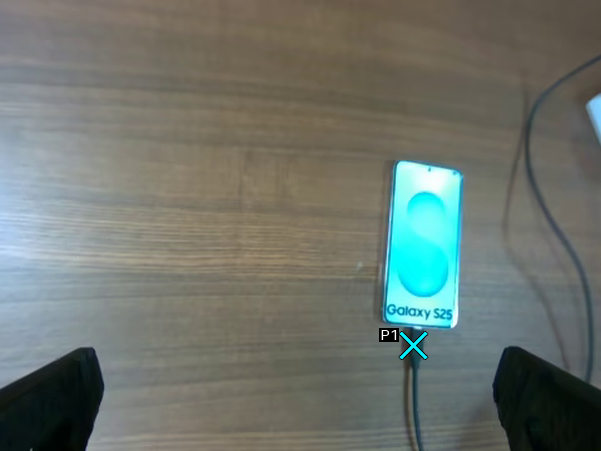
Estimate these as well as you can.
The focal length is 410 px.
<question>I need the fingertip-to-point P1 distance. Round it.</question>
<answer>29 centimetres</answer>
